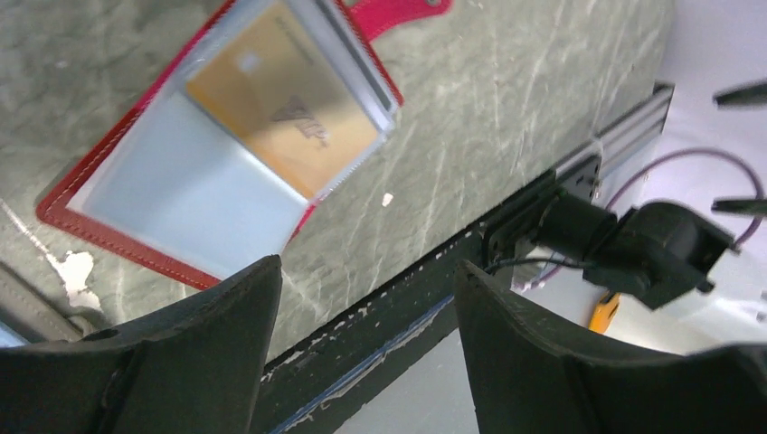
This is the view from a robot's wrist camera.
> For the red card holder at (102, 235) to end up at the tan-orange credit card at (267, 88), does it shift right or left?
right
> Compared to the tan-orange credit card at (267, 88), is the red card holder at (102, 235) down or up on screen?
down
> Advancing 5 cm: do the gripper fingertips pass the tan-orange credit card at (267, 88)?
no
